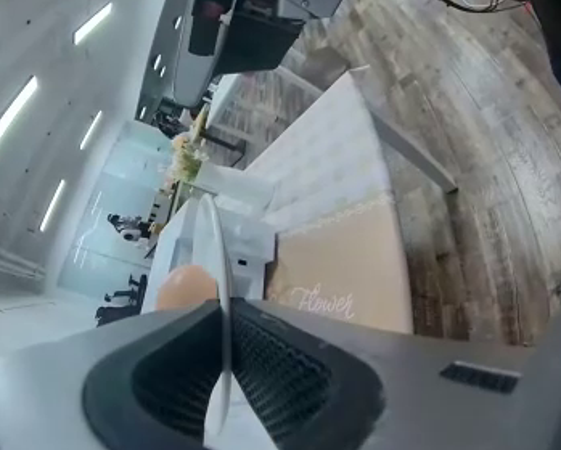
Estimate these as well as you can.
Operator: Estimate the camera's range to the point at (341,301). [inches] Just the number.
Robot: 17.0
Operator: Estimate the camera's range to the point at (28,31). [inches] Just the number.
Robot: 57.5
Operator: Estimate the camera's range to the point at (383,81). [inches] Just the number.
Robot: 55.0
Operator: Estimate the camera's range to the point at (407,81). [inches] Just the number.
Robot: 49.2
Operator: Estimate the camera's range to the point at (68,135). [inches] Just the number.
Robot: 146.2
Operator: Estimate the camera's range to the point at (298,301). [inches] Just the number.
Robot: 20.5
